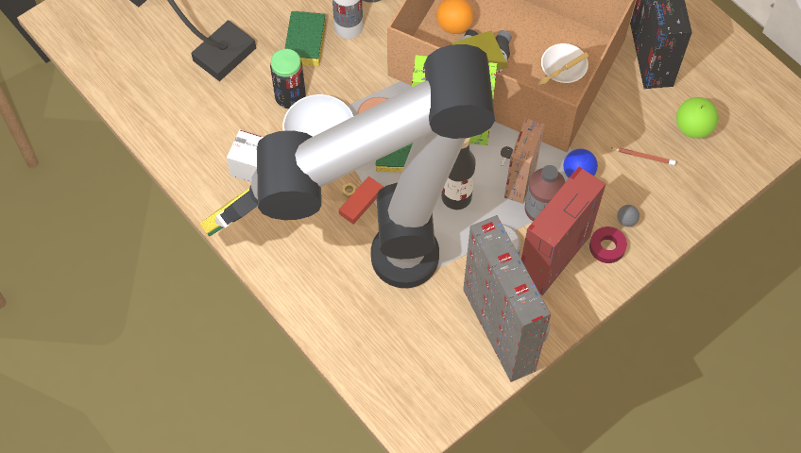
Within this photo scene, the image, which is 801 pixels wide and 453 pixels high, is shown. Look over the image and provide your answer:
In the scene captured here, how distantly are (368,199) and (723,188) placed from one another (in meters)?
0.69

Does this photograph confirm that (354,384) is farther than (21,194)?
No

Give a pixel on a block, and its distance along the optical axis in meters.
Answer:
[360, 200], 2.579 meters

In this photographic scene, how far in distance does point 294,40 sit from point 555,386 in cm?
100.8

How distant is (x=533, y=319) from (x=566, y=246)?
26.2 cm

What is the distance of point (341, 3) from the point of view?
266.4cm

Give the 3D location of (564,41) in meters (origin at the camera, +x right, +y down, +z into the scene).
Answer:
(0.340, -0.383, 2.766)

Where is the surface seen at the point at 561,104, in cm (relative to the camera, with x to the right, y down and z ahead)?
(30.4, -23.1, 251.6)

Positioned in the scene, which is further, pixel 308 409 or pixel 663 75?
pixel 308 409

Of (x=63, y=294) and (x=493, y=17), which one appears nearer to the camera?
(x=493, y=17)

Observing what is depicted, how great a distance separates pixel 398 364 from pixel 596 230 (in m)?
0.46

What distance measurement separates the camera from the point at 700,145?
2661 millimetres

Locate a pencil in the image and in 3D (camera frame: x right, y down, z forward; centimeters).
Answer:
(644, 156), at (48.3, -13.9, 263.9)

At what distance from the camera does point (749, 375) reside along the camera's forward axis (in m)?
3.09

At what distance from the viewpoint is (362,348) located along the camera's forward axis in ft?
8.10

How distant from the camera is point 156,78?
8.949 ft

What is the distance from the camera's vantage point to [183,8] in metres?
2.81

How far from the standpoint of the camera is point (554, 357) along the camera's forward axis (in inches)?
96.88

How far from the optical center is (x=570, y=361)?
310.5cm
